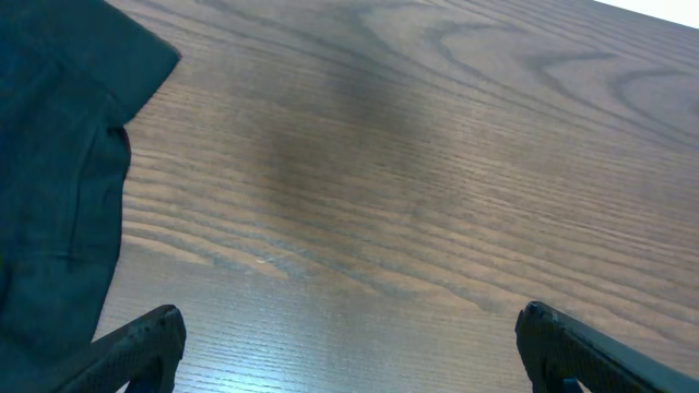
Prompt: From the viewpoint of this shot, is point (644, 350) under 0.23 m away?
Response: nope

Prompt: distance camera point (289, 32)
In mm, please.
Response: about 333 mm

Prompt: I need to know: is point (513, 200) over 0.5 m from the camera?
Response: nope

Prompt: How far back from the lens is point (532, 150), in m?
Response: about 0.343 m

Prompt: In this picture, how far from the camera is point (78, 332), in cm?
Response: about 24.8 cm

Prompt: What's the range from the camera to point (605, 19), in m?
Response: about 0.394 m

